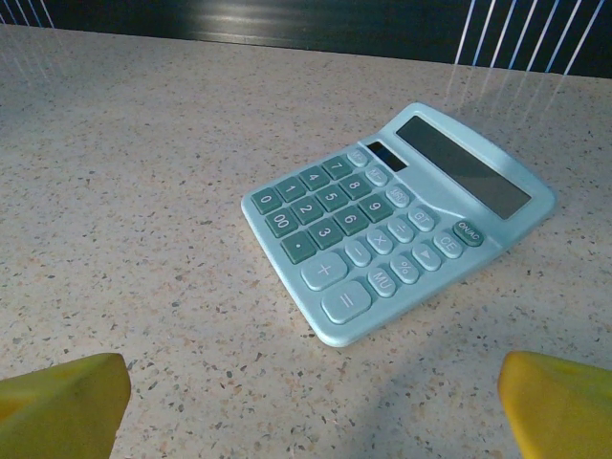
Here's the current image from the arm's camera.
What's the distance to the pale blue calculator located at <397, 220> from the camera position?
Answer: Approximately 20.9 centimeters.
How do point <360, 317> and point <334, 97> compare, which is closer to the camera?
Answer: Point <360, 317> is nearer.
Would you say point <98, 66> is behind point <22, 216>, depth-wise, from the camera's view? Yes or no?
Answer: yes
